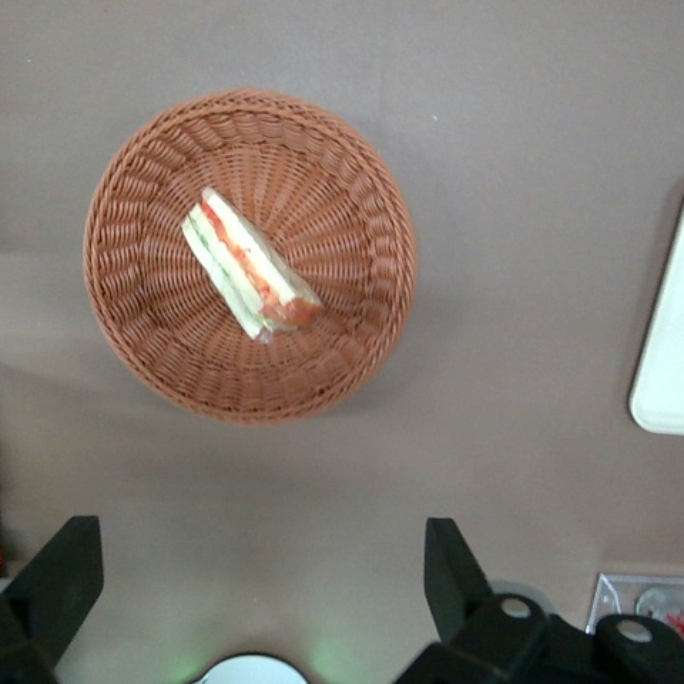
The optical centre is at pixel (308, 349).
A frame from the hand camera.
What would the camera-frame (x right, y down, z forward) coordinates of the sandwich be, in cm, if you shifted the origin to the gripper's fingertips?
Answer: (-3.6, -12.0, 27.7)
